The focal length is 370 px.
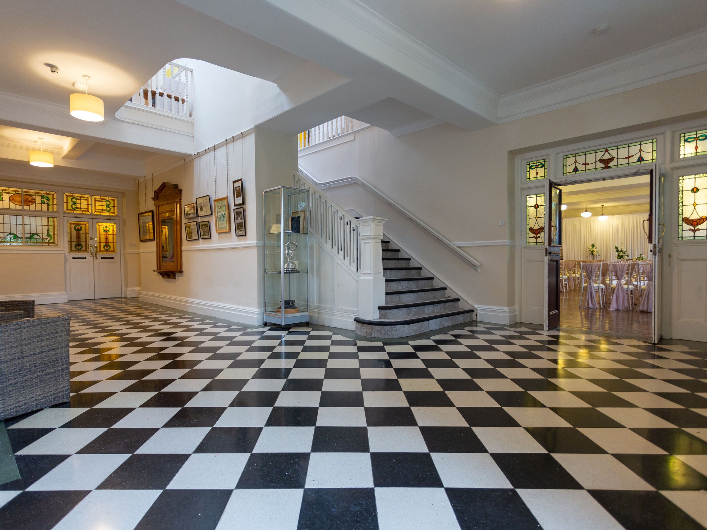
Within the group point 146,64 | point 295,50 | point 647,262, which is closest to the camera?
point 295,50

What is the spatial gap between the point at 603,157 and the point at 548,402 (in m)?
3.68

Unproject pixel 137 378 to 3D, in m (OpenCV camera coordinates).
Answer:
(-1.75, 0.92, 2.93)

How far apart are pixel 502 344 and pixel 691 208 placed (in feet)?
8.47

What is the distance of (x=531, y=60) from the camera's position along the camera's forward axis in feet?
13.9

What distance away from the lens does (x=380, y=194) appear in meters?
6.70

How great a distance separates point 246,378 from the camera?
115 inches

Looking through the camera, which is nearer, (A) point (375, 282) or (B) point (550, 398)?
(B) point (550, 398)

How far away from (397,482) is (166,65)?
714cm

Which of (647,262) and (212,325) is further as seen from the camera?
(647,262)

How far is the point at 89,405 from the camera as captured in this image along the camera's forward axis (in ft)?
7.85

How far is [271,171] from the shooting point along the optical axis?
539cm

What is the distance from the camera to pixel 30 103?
4.86 meters

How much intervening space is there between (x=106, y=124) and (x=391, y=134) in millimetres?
4564

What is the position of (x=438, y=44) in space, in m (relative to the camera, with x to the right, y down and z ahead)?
(0.89, -2.34, 3.90)

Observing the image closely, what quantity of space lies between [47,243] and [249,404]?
848 centimetres

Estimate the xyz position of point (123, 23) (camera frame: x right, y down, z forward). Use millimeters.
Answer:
(-2169, -2274, 3408)

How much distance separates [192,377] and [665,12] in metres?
5.26

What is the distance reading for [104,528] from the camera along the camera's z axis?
129cm

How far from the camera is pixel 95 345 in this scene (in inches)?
160

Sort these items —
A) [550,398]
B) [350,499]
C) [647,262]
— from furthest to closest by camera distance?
[647,262] > [550,398] > [350,499]

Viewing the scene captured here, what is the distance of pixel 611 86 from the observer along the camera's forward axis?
433 centimetres

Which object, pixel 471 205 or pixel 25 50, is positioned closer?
pixel 25 50
